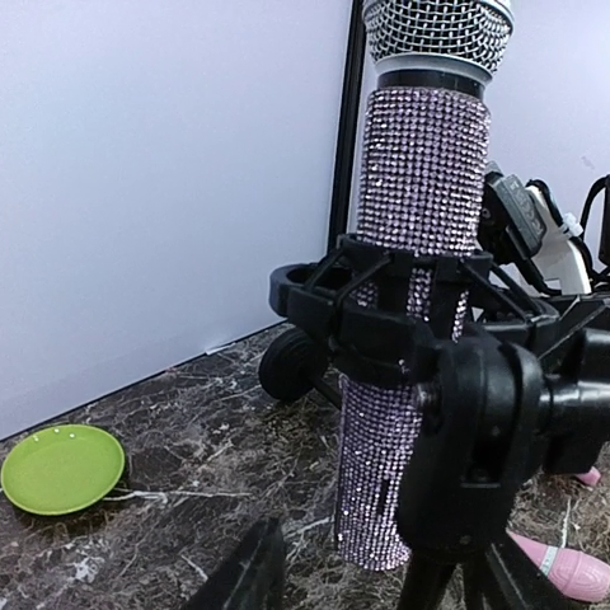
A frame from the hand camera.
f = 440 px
Q1. I want to know how far the purple glitter microphone near 435,50 is from the camera. (in centimetres)
A1. It's roughly 12.3 cm from the lens.

Q2. For alignment with the purple glitter microphone near 435,50, would you move the gripper left or right?
A2. Should be right.

Q3. vertical offset, wrist-cam image, gripper line to the purple glitter microphone near 435,50
(in centimetres)
A3. 11.3 cm up.

